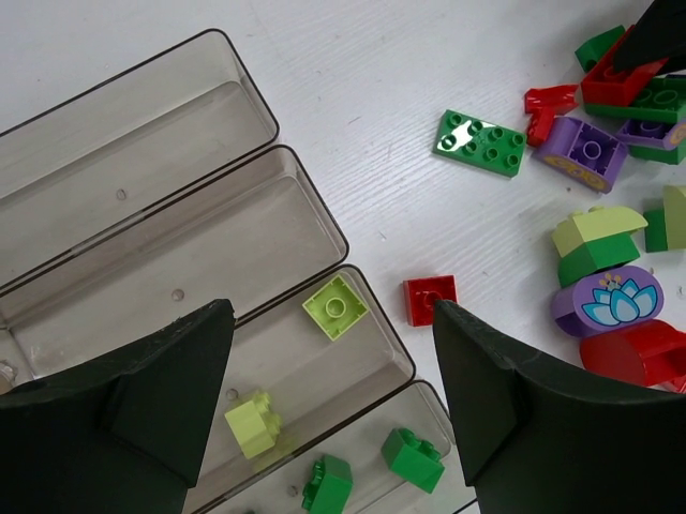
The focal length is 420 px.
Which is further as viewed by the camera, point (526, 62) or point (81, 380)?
point (526, 62)

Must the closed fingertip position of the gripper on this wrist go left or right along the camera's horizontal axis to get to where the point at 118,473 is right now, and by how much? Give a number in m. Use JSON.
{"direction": "left", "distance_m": 0.037}

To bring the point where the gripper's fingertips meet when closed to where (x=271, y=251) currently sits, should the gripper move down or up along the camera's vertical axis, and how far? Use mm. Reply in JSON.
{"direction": "up", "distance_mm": 25}

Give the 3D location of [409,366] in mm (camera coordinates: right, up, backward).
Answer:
(45, -72, -292)

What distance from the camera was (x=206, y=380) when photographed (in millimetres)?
124

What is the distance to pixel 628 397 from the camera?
6.1 centimetres

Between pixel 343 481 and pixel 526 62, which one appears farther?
pixel 526 62

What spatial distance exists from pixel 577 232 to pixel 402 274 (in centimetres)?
11.9

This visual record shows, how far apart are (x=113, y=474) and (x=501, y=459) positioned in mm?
75

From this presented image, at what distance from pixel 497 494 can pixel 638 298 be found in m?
0.25

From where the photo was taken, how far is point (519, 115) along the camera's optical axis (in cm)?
31.6

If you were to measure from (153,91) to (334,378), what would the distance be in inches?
9.48

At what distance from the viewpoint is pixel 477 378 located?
0.10 meters

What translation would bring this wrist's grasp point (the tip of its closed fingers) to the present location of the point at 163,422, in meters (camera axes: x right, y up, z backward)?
(-0.036, -0.021, 0.054)

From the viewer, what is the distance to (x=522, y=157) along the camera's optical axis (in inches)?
12.37

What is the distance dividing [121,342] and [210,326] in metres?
0.20

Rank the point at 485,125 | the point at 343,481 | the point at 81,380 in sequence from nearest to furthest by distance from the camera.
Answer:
the point at 81,380 → the point at 343,481 → the point at 485,125

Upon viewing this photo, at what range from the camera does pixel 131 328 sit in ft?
0.94

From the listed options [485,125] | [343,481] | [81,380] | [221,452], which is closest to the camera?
[81,380]

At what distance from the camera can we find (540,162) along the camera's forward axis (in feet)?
1.03

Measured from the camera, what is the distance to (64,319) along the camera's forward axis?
0.28m

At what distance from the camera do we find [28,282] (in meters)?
0.27

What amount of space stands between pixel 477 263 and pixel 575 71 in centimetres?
17.1

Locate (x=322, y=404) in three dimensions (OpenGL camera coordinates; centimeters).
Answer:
(-1.7, -9.8, -28.9)

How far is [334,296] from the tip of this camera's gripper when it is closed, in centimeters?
12.7

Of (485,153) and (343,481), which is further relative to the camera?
(485,153)

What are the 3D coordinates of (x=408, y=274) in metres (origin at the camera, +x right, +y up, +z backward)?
(0.045, -0.008, -0.302)
